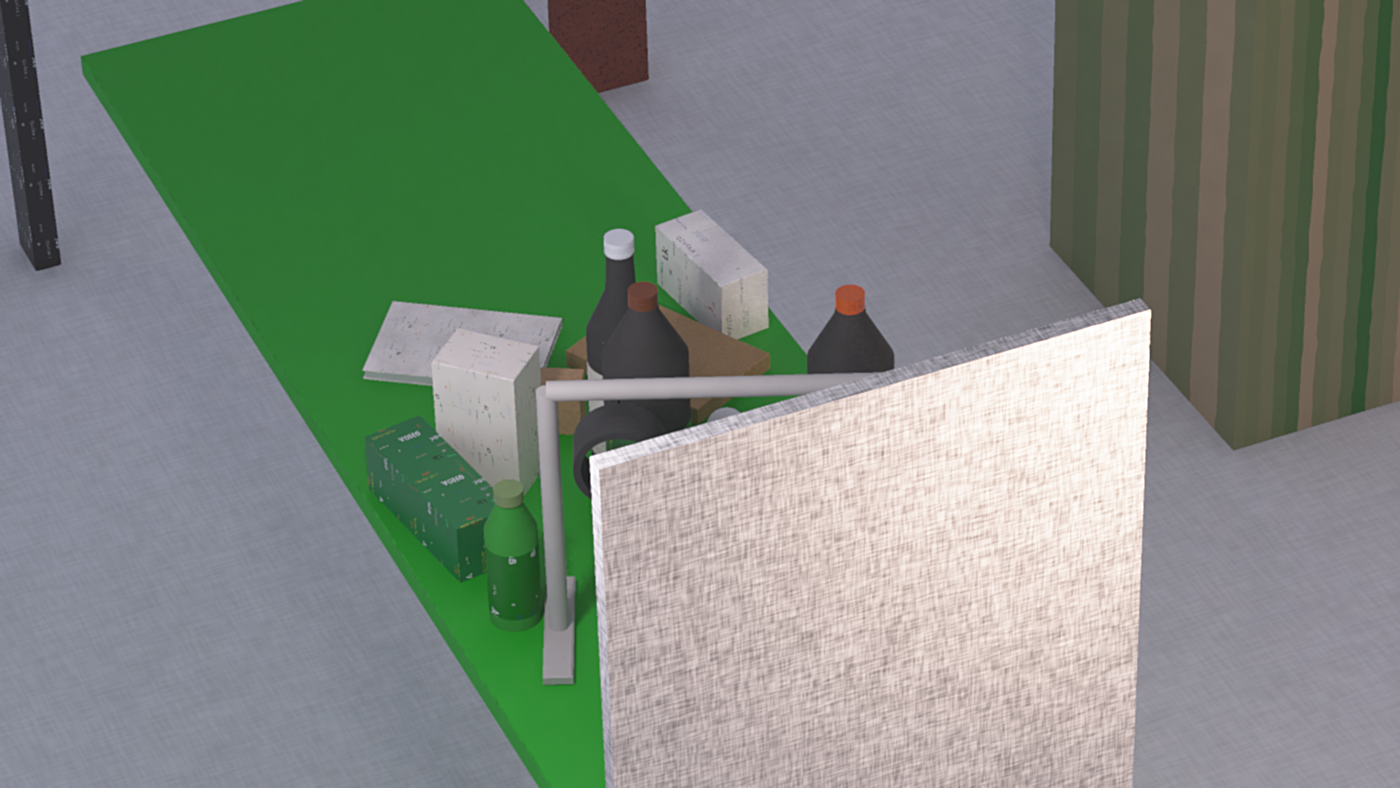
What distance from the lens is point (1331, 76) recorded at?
20.438 feet

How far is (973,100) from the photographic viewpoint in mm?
7260

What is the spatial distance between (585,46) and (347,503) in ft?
3.446

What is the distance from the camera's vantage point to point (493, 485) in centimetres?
499.2

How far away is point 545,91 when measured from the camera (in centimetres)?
562.2

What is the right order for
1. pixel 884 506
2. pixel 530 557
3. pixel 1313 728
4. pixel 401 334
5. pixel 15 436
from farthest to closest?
pixel 15 436
pixel 1313 728
pixel 401 334
pixel 530 557
pixel 884 506

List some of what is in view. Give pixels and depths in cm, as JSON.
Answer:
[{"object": "box", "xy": [432, 493], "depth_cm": 489.0}]

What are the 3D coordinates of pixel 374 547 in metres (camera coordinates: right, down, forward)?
(-0.438, 0.206, 6.416)

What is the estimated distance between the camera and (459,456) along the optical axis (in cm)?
493.9

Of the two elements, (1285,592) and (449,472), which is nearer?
(449,472)

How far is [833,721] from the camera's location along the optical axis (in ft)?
14.631

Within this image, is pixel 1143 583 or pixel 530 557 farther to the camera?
pixel 1143 583

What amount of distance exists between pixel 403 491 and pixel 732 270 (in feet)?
1.588

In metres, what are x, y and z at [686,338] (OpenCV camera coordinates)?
(-0.015, -0.060, 5.180)

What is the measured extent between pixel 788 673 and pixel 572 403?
0.733m

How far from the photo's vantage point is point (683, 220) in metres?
5.260

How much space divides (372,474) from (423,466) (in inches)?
3.36

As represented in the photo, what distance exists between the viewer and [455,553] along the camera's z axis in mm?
4866
